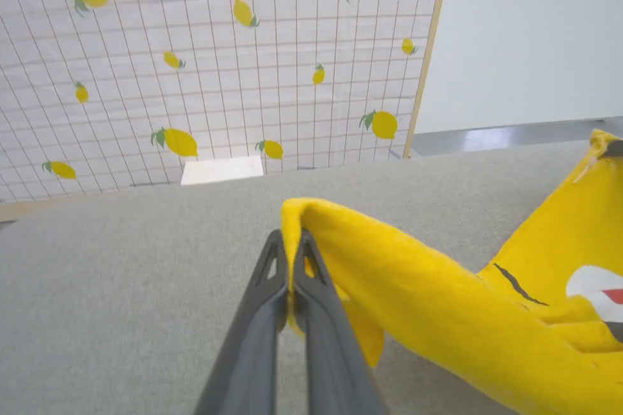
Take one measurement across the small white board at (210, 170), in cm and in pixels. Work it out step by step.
Actual span ≈ 22.4 cm
Opposite edges: (183, 173), (262, 166)
Apparent span = √((262 - 183)² + (173 - 166)²) = 79 px
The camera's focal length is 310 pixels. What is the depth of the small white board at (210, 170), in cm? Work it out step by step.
Depth = focal length × actual span / apparent span = 310 × 22.4 / 79 = 87.9 cm
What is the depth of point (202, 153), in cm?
88.6
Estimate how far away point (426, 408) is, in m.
0.179
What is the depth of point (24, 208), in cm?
91.9
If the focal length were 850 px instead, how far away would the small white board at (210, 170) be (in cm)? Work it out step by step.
Depth = focal length × actual span / apparent span = 850 × 22.4 / 79 = 241.0 cm
